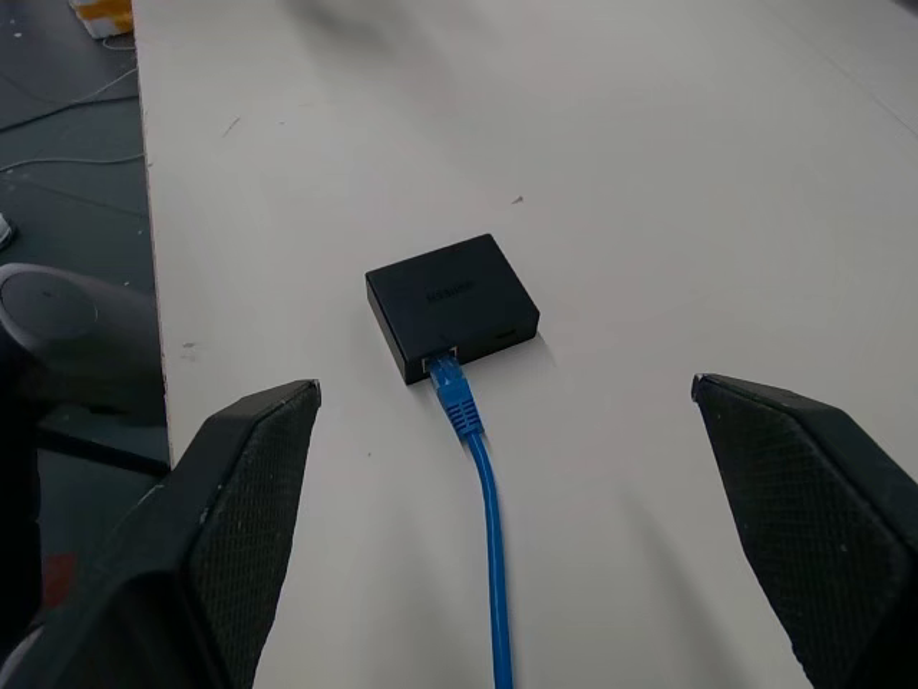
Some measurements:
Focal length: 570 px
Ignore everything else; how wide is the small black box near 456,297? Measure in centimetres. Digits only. 5.4
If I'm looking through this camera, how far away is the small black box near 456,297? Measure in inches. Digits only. 8.2
